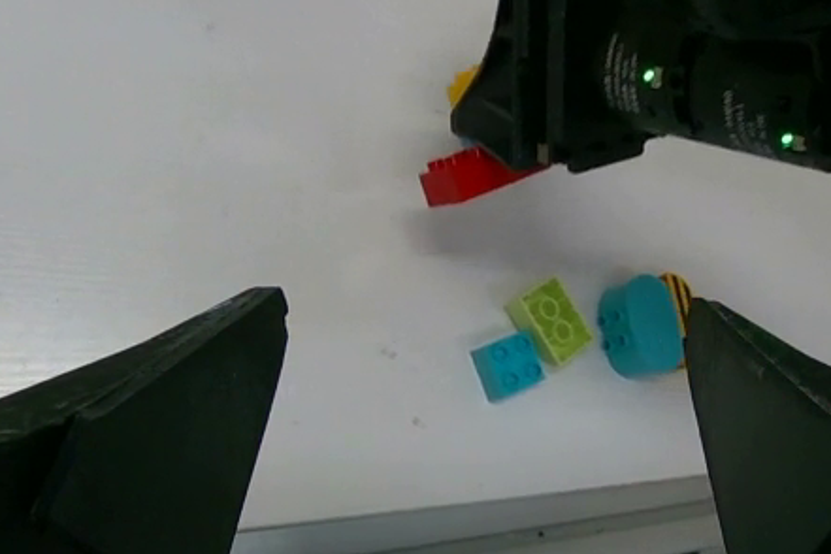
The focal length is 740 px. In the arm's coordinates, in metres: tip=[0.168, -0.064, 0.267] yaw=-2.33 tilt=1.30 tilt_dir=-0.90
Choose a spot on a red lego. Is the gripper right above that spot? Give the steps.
Red lego: at (470, 174)
Where the gripper would land: (249, 436)
Offset right in the image ~ 0.074 m
Offset up in the image ~ 0.123 m
Image right, in the arm's axes = (cos(yaw), sin(yaw)) = (cos(-2.33), sin(-2.33)) = (-0.688, -0.725)
Image up, in the arm's axes = (-sin(yaw), cos(yaw)) = (0.725, -0.688)
Move = offset right * image right + offset up * image up = 0.074 * (-0.688, -0.725) + 0.123 * (0.725, -0.688) = (0.038, -0.138) m
New position = tip + move = (0.168, -0.064) + (0.038, -0.138) = (0.206, -0.202) m
Length of the move = sqrt(0.038**2 + (-0.138)**2) = 0.143 m
Lined up (within 0.02 m)? 0.143 >= 0.02, so no
